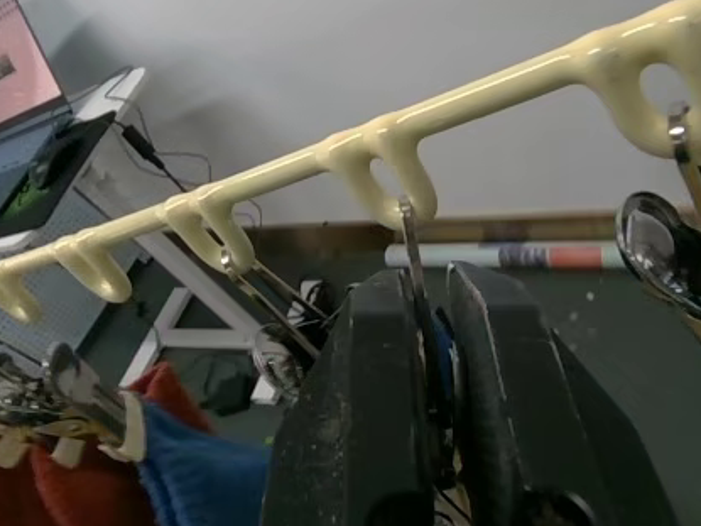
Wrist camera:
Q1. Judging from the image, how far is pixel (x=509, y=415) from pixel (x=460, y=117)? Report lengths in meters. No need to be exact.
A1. 0.05 m

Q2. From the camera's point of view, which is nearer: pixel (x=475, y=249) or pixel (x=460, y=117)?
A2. pixel (x=460, y=117)

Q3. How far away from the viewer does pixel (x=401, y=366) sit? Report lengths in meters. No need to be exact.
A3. 0.07 m

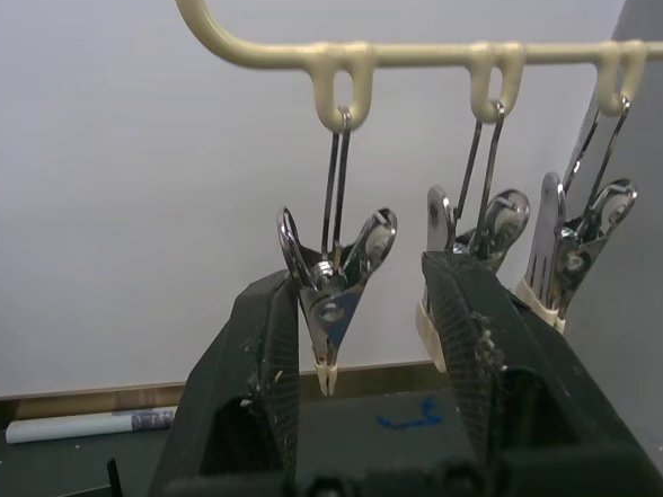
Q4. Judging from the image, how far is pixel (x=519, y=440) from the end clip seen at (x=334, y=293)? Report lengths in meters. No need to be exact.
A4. 0.06 m

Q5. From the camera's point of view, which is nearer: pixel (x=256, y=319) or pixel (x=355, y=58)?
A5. pixel (x=256, y=319)

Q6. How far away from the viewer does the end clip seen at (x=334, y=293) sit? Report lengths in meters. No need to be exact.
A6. 0.12 m

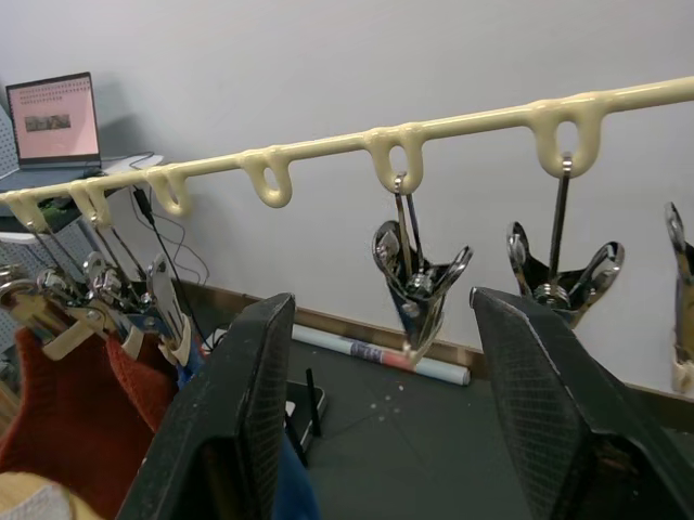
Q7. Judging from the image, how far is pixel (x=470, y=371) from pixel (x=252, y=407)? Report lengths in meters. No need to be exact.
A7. 1.17 m

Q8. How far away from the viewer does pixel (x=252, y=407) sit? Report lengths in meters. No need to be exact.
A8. 0.06 m

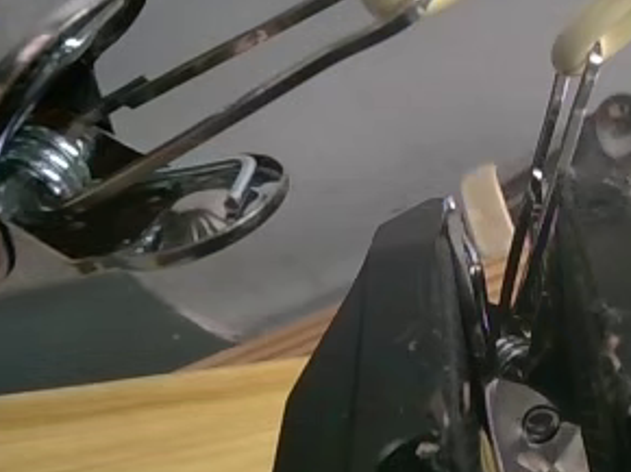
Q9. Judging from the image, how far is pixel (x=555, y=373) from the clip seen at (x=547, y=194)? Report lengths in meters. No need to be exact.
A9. 0.02 m

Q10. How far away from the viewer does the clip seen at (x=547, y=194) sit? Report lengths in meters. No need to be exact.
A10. 0.10 m

